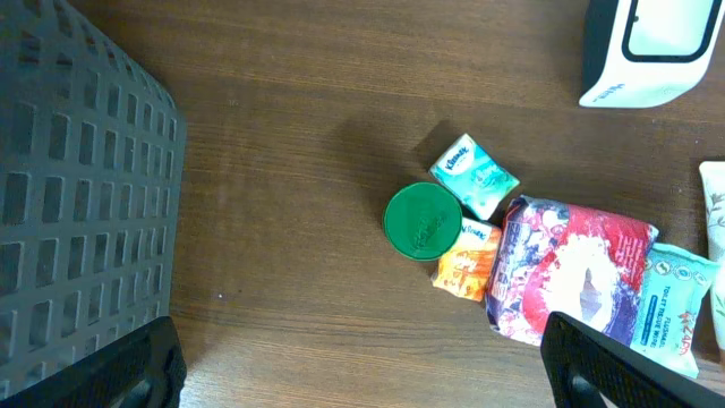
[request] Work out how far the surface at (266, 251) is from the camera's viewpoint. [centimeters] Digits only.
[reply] 39.9
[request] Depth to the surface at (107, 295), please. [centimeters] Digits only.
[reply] 27.9
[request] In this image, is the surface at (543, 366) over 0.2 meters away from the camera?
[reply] Yes
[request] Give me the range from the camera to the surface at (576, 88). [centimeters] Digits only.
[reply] 39.2
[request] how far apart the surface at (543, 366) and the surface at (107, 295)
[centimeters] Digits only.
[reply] 41.4
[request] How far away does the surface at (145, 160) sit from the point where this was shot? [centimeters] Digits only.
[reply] 31.7
